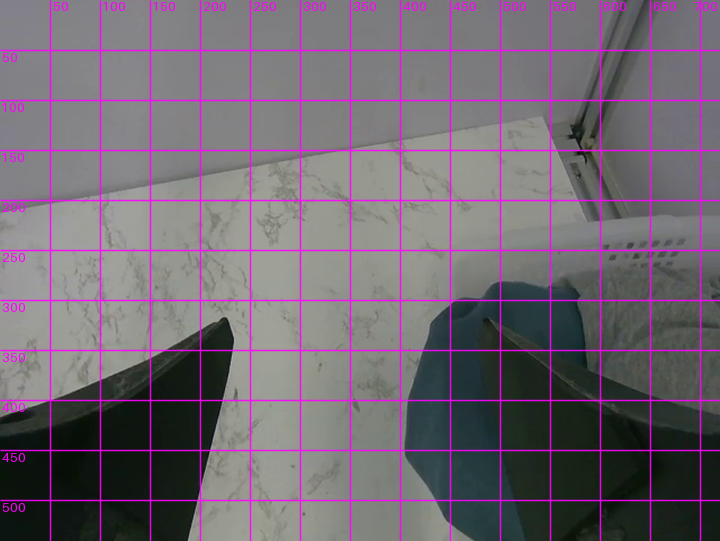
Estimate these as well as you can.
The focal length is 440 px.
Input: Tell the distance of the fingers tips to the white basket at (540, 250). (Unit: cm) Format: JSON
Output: {"estimate_cm": 27.5}
